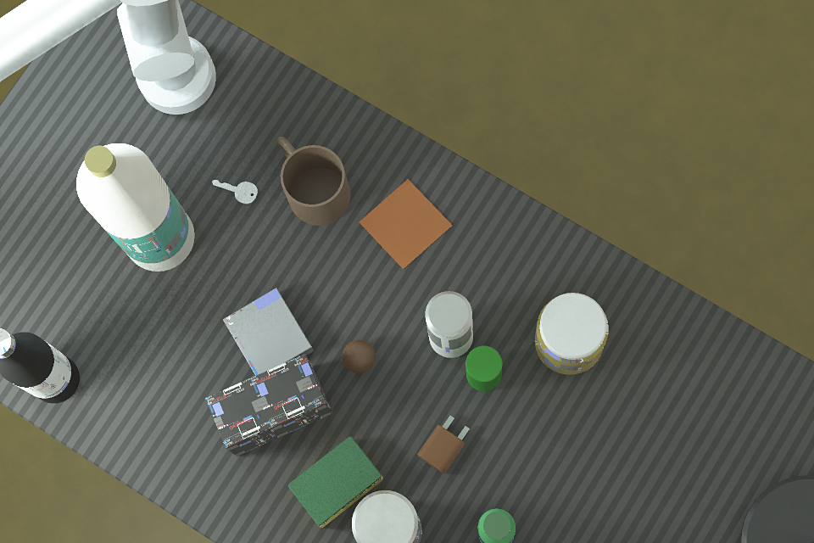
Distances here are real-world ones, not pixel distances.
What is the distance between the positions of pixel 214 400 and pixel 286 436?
113mm

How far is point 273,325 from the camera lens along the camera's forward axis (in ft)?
6.098

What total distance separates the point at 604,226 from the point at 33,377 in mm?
1374

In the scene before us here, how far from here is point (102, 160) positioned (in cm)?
161.8

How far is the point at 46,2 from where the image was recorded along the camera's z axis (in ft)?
5.470

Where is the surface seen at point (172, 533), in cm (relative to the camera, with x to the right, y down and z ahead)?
(-41.7, 46.5, 275.3)

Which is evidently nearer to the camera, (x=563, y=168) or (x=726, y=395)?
(x=726, y=395)

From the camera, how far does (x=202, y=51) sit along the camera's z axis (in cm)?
194.0

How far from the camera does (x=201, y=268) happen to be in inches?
75.12

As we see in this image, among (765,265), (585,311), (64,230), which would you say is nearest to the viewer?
(585,311)

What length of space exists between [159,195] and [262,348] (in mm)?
244

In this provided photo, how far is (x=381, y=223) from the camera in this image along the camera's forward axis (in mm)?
1908

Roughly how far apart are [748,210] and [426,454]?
1229mm

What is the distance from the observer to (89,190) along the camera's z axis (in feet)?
5.456

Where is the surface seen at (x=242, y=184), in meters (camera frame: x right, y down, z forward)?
(-0.205, -0.108, 1.928)

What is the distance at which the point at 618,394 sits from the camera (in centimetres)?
184.5

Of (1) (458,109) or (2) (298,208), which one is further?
(1) (458,109)
